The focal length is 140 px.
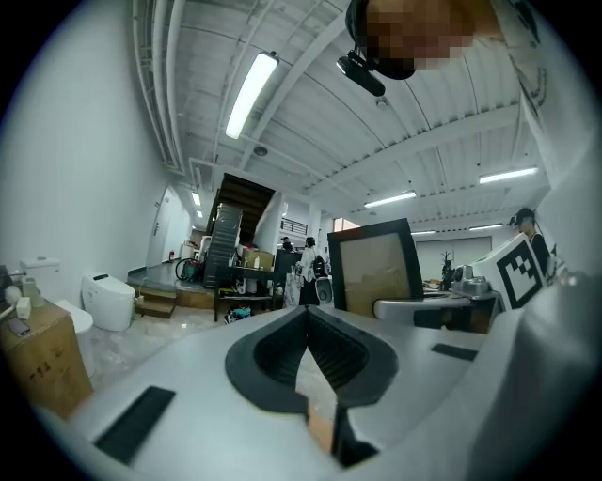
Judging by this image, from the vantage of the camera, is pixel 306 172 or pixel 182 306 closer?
pixel 182 306

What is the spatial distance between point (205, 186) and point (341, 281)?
175.80 inches

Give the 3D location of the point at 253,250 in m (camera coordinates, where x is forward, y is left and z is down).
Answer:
(2.736, 1.007, 0.240)

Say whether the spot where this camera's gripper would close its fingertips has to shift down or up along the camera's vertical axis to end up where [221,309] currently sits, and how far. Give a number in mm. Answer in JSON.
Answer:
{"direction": "down", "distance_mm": 1127}

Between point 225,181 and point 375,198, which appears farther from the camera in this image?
point 375,198

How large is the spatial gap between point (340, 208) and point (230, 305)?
3762 millimetres

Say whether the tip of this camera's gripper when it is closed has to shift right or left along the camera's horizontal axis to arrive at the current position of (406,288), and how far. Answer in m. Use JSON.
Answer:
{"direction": "right", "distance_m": 0.114}

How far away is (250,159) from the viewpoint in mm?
2433

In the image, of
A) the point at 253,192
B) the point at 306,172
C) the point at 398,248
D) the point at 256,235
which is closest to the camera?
the point at 398,248

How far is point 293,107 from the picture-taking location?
1368 millimetres

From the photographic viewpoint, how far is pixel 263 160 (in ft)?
8.077

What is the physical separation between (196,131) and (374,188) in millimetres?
3615

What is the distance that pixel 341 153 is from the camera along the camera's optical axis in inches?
82.19

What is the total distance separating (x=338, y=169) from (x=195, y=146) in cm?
275.6

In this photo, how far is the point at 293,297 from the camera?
2631mm

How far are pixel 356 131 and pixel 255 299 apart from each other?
2.939m

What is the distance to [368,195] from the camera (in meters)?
3.265

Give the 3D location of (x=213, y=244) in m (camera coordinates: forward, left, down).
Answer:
(2.399, 1.682, 0.120)

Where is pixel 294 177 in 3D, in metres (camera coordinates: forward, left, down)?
(2.948, 0.198, -1.339)

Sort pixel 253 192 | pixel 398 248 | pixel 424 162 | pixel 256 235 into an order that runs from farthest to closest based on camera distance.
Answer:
pixel 256 235
pixel 253 192
pixel 424 162
pixel 398 248

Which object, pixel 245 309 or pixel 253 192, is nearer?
pixel 245 309

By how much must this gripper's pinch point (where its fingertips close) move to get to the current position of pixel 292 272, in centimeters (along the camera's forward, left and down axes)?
(278.1, 25.5, 66.6)

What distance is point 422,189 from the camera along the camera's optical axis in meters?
2.485

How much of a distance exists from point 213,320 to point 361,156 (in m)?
3.457

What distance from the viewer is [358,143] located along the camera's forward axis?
1.805m

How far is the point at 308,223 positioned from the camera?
143.34 inches

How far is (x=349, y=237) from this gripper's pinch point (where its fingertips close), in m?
0.106
